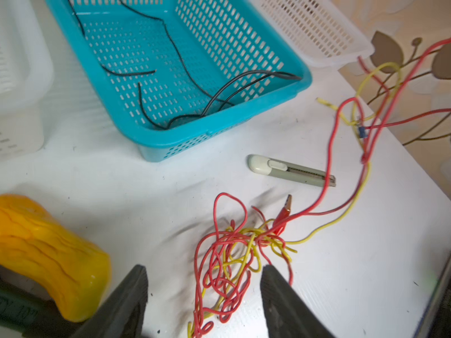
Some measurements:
- the orange-yellow toy forward distance from tips along the tool axis (inches): 1.8
- planar gripper move to the blue basket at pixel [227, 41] (inches; count left and down as positive): [-1.6, -4.9]
- the blue basket offset from the fingertips along pointing direction (inches): 12.4
